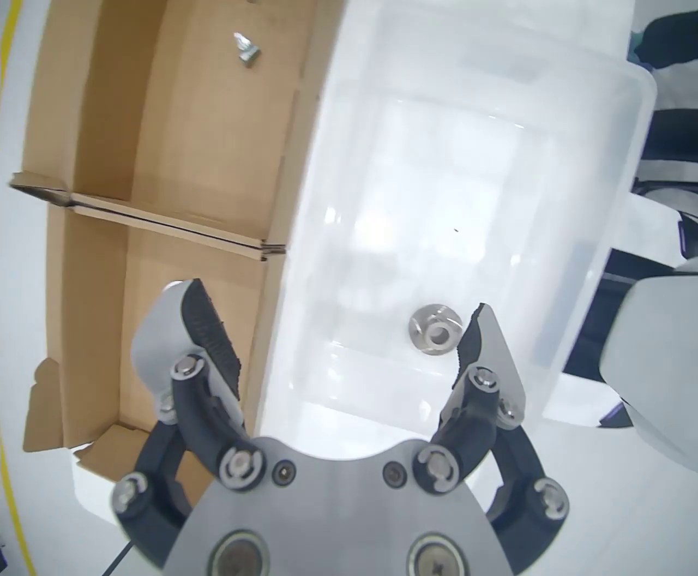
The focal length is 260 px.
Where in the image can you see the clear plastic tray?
(637, 87)

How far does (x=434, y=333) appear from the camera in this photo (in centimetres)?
26.7

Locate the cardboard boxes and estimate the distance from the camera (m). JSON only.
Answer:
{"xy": [98, 162], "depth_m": 0.258}

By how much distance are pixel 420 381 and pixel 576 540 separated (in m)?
1.361

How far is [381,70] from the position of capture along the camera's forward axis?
0.251 meters

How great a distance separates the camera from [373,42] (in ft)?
0.810

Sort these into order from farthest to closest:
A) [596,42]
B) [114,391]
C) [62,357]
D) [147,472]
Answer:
1. [114,391]
2. [62,357]
3. [596,42]
4. [147,472]

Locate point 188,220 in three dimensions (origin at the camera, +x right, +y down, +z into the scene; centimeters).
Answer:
(-16.4, -7.7, 27.8)

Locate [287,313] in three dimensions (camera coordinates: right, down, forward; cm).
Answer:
(-6.0, 2.6, 30.2)

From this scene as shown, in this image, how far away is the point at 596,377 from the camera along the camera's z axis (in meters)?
0.586

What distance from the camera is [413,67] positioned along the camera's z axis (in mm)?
247

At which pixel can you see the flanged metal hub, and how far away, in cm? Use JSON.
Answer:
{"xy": [433, 331], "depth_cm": 26.8}

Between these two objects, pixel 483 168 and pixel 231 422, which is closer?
pixel 231 422

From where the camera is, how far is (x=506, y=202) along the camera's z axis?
0.257 m

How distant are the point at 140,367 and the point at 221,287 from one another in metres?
0.244

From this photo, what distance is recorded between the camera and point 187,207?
296 millimetres

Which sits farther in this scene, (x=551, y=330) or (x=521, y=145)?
(x=551, y=330)

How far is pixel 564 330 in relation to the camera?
274 millimetres

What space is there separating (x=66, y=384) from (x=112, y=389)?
57 millimetres

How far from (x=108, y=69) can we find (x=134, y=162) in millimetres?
93
